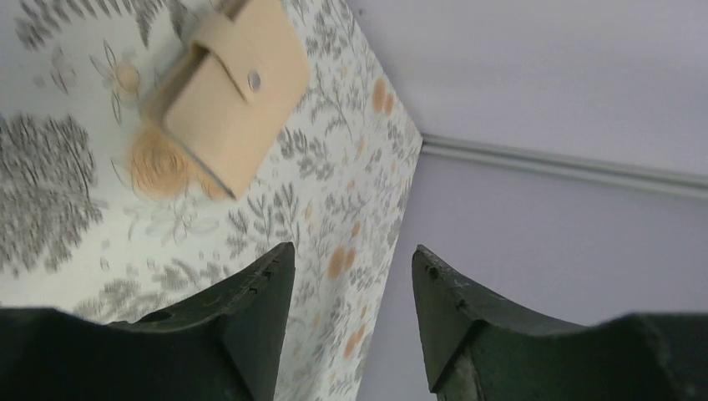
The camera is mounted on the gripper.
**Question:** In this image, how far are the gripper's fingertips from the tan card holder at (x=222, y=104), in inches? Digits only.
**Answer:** 4.0

